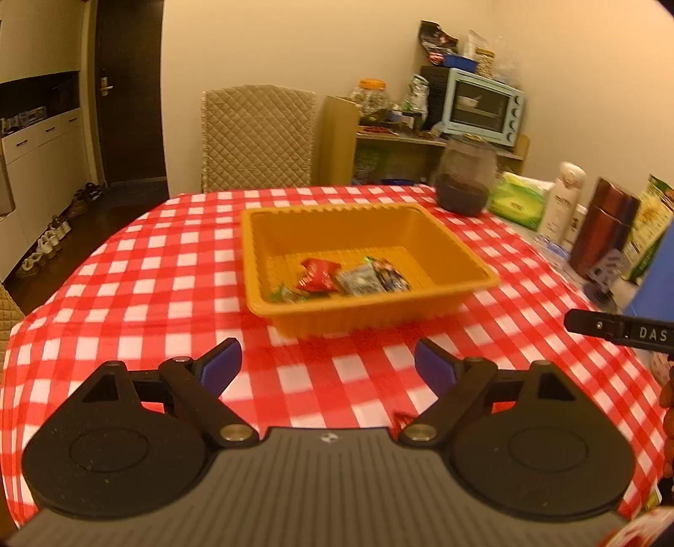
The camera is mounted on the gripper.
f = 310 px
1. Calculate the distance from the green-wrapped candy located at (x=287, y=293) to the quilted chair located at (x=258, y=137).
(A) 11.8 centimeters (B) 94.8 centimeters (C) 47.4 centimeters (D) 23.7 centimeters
B
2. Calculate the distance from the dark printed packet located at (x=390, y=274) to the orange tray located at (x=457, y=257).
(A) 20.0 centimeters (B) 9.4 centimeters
B
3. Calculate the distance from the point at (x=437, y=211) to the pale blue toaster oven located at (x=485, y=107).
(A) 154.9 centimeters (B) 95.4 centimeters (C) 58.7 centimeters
B
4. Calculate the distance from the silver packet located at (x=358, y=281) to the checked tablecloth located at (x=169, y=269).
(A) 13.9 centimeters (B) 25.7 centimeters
B
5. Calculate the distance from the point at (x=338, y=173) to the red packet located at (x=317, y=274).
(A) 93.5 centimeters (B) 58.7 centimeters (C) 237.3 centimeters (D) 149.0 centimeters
A
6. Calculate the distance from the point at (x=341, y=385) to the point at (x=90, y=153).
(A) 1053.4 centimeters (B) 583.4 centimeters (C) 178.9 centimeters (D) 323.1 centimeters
D
